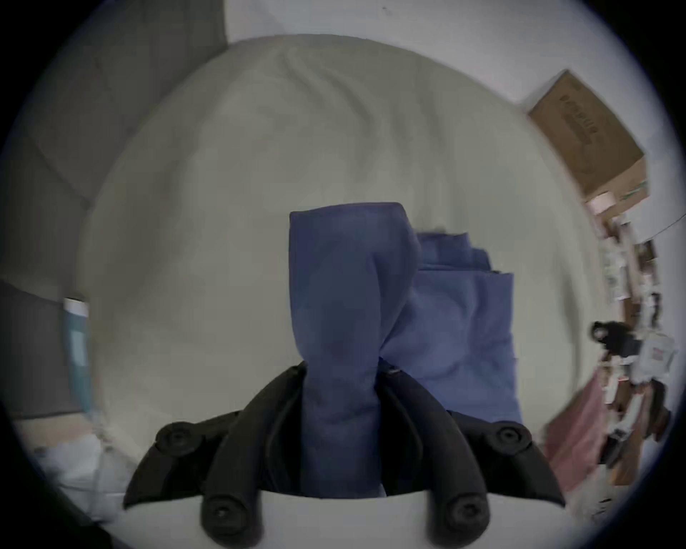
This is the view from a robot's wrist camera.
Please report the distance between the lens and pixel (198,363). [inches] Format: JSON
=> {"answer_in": 5.0}
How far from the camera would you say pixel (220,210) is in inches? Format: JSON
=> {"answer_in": 6.2}
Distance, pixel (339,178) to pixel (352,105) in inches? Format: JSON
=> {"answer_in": 5.7}
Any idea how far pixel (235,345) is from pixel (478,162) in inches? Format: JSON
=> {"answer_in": 14.0}
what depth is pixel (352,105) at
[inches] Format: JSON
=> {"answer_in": 8.3}
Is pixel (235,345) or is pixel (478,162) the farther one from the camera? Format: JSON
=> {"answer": "pixel (478,162)"}
